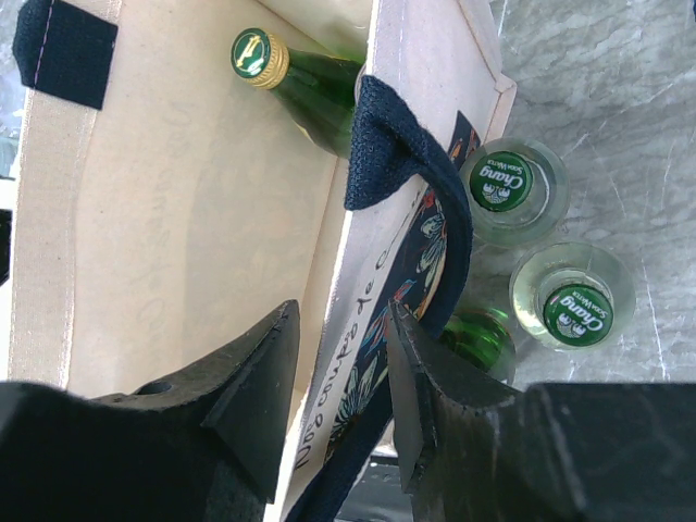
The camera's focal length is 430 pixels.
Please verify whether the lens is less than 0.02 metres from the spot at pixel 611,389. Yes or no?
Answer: no
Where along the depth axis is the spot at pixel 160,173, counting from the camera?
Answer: about 24 centimetres
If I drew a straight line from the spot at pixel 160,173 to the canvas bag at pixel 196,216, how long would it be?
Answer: about 4 centimetres
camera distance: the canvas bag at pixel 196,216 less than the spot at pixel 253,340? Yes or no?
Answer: no
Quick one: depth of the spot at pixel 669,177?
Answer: about 30 centimetres
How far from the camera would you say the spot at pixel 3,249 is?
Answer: about 28 centimetres
